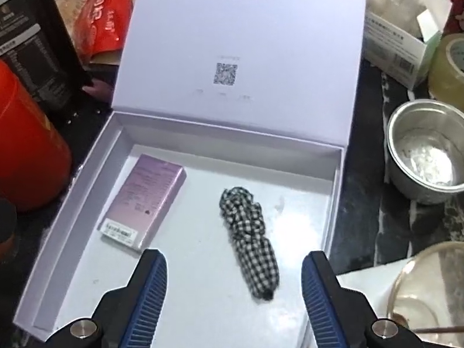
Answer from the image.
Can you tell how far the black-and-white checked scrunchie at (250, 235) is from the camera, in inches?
Close to 11.1 in.
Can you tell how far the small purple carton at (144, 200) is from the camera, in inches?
Close to 12.6 in.
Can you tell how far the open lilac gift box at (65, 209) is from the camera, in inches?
Close to 11.3 in.
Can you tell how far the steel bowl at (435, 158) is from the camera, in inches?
Close to 12.4 in.
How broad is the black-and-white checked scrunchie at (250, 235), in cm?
Maybe 2.9 cm.
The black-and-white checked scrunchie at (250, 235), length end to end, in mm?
99 mm, roughly.
